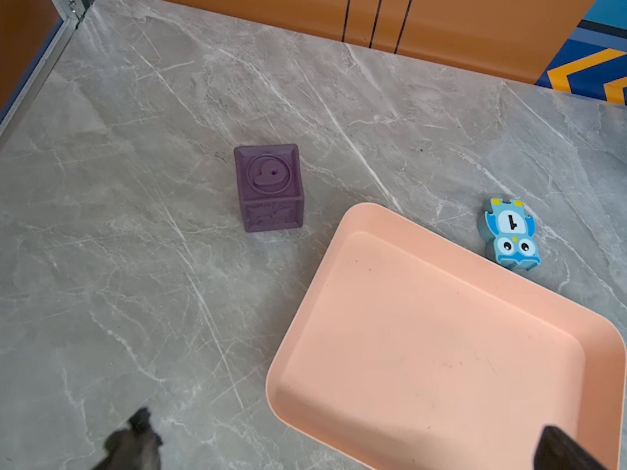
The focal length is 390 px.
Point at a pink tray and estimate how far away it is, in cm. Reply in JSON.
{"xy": [429, 363], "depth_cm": 34.0}
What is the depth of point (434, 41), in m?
0.500
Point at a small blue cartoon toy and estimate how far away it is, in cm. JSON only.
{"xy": [506, 224], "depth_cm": 39.1}
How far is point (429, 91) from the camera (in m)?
0.476
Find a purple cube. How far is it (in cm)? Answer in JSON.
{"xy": [268, 166], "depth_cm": 33.6}
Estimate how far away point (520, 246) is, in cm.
38.3
